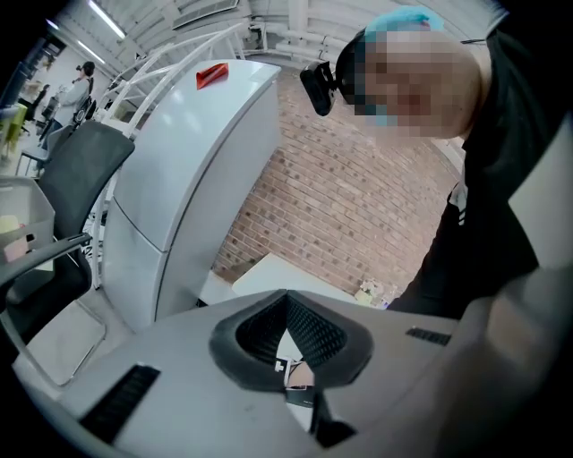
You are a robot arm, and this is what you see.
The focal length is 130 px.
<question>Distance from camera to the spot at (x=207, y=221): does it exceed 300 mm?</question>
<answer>yes</answer>
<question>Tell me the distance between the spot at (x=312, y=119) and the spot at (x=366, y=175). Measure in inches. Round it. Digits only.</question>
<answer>25</answer>
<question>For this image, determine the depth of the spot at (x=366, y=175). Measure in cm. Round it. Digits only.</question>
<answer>92</answer>
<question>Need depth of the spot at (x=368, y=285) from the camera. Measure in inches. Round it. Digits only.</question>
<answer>32</answer>
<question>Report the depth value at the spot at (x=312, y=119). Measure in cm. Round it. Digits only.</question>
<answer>93</answer>
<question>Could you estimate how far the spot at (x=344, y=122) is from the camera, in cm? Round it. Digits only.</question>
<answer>92</answer>
